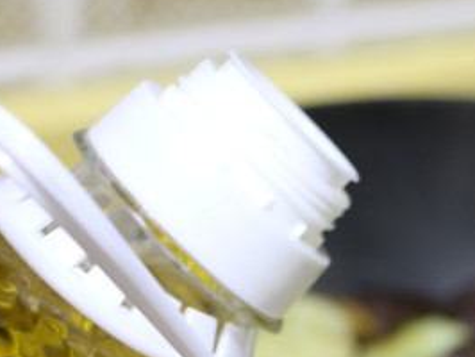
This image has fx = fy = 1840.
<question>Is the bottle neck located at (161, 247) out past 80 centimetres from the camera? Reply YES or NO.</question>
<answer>NO</answer>
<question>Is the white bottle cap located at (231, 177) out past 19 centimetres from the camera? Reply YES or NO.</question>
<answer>YES</answer>
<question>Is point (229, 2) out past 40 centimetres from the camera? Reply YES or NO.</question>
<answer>YES</answer>
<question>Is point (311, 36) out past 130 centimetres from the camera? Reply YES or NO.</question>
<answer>NO</answer>
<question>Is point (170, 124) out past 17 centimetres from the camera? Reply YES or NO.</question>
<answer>YES</answer>
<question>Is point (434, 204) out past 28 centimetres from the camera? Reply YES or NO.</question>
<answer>YES</answer>
